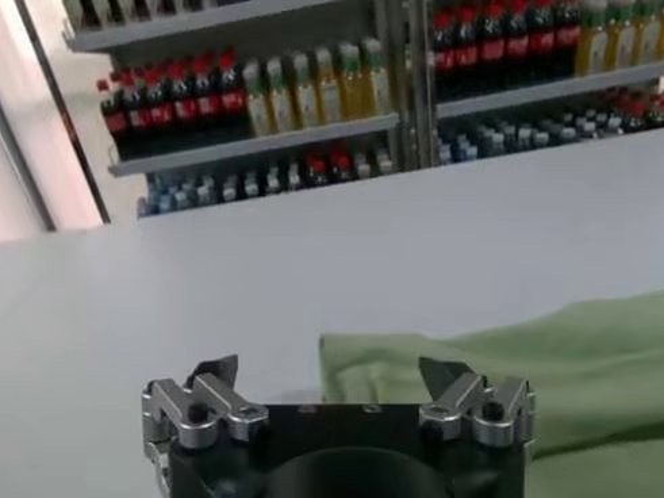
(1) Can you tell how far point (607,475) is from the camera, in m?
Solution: That's 0.238 m.
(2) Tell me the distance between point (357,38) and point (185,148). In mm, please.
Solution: approx 687 mm
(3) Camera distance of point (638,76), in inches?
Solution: It's roughly 52.1 in from the lens.
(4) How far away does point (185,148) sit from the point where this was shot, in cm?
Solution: Somewhere near 129.9 cm.
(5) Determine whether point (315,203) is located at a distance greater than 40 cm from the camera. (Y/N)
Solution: Y
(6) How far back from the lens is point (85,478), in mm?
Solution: Roughly 279 mm.
